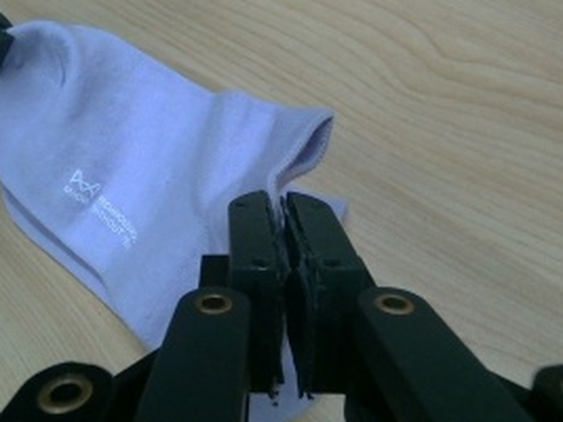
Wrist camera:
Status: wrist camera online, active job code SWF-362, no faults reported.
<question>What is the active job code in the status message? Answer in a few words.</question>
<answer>SWF-362</answer>
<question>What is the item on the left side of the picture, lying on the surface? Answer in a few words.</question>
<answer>soft fabric item, likely a sock</answer>
<question>Need to know if the surface at (216, 307) is further from the camera than the surface at (454, 216).</question>
<answer>No</answer>
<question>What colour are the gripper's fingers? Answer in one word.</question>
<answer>Black</answer>
<question>Could you estimate how far the small white logo near (81, 182) is from the camera? Report lengths in inches.</question>
<answer>6.8</answer>
<question>Please give distance of the surface at (454, 216) from the small white logo near (81, 182). Report lengths in inches.</question>
<answer>5.7</answer>
<question>Where along the depth axis is the surface at (523, 288), counting from the camera? Report lengths in inches.</question>
<answer>6.7</answer>
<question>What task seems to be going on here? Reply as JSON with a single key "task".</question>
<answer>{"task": "handling a soft fabric item, likely a sock, with a gripper"}</answer>
